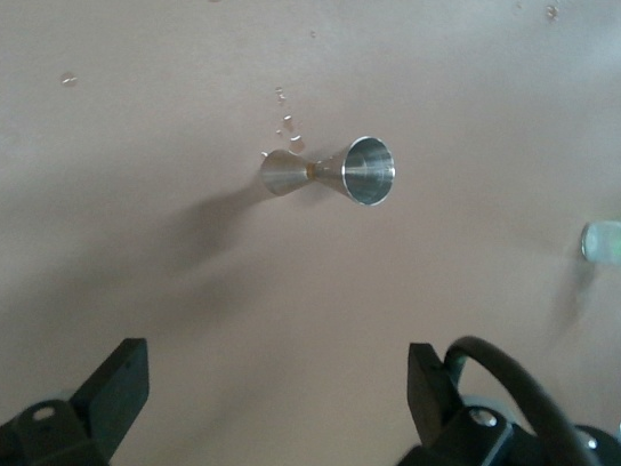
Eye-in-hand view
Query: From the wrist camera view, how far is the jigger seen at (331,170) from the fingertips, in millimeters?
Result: 179
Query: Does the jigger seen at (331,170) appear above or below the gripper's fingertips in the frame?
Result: above
